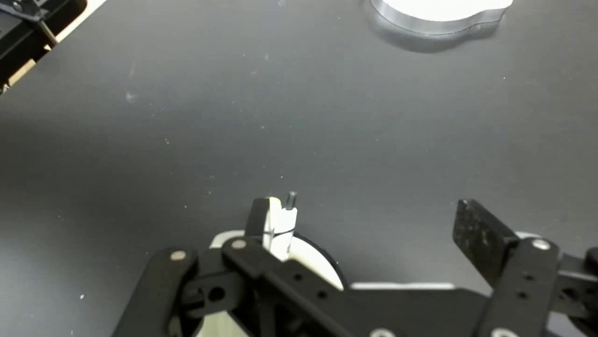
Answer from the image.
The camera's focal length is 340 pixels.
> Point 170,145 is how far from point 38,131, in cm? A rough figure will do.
13 centimetres.
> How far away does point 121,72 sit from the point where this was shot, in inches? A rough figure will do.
14 inches.
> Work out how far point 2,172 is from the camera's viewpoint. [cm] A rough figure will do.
31 centimetres.
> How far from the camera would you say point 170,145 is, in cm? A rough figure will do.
32 centimetres.
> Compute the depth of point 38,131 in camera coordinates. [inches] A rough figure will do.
13 inches.
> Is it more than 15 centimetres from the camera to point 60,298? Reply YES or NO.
YES.
